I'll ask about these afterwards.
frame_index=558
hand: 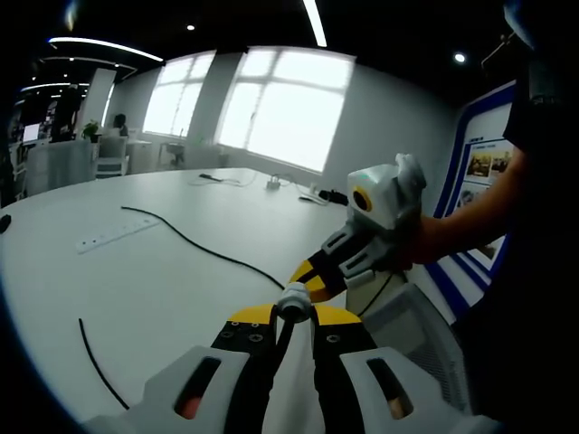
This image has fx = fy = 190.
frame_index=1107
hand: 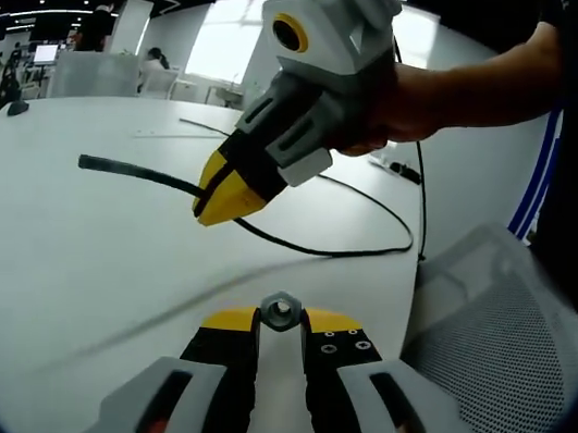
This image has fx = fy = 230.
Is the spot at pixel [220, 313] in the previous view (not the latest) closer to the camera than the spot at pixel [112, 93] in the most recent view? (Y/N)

Y

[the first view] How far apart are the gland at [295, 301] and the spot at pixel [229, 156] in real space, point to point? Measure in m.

2.99

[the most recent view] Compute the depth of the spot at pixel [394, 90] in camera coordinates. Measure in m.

0.13

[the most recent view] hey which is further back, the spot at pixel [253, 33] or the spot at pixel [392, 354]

spot at pixel [253, 33]

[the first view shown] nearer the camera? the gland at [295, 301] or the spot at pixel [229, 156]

gland at [295, 301]

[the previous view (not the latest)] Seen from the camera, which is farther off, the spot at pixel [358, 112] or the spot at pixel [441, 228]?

spot at pixel [358, 112]

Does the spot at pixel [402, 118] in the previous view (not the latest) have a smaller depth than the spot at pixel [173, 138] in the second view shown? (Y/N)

N

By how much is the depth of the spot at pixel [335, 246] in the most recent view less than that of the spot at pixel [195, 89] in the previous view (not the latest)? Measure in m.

2.38

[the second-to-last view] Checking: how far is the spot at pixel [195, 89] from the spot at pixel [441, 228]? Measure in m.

4.10

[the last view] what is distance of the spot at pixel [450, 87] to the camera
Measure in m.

0.13

